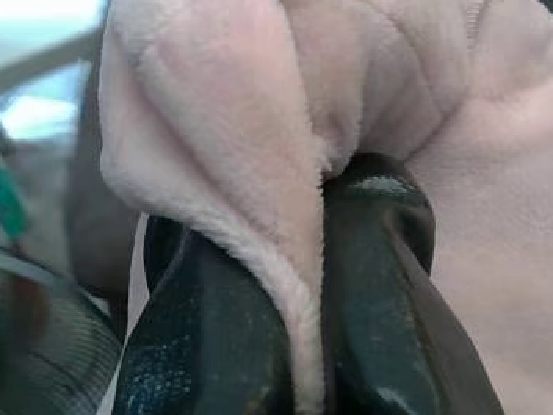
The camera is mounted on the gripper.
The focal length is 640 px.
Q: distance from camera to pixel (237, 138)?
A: 6.5 centimetres
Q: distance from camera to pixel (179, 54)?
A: 6.4 centimetres
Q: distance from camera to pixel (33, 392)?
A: 50.2 centimetres
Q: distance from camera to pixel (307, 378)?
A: 6.1 centimetres
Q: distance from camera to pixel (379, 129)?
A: 9.1 centimetres
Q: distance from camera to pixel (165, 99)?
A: 6.6 centimetres
